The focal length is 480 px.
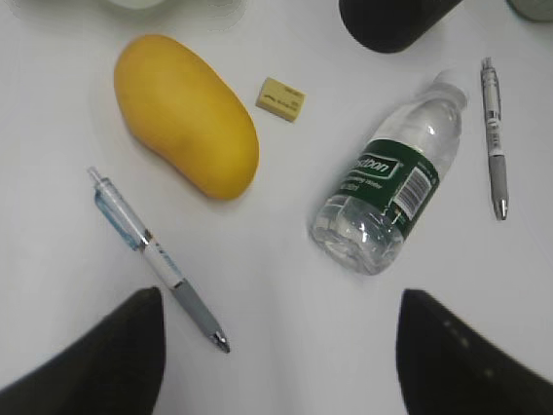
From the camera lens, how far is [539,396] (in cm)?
7.5

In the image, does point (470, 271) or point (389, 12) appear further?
point (470, 271)

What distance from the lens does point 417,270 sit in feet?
1.220

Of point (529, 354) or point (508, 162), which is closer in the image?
point (529, 354)

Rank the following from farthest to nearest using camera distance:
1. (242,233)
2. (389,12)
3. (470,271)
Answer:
(470,271) → (389,12) → (242,233)

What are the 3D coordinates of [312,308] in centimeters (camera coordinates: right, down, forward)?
(2.5, 7.1, 33.9)

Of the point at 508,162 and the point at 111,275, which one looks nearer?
the point at 111,275

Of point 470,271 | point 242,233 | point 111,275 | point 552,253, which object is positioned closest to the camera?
point 111,275

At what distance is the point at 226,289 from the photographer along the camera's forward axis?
322mm

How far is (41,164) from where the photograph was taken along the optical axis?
0.300m

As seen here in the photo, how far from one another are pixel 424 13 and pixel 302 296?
0.224m

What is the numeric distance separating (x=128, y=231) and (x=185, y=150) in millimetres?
65

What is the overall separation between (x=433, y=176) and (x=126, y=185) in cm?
20.7

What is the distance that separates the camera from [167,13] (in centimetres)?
34.7

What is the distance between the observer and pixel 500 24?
0.450m

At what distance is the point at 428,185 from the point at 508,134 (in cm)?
15.3

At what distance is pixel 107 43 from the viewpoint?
329 mm

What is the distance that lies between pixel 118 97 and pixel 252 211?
11.6 centimetres

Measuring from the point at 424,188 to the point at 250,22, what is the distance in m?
0.182

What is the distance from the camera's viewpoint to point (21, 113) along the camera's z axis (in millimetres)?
302

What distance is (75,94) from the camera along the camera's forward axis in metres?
0.315

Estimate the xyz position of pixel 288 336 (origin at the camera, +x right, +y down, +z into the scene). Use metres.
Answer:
(0.008, 0.088, 0.329)

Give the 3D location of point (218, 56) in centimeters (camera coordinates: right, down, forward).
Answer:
(-4.3, -11.2, 35.3)
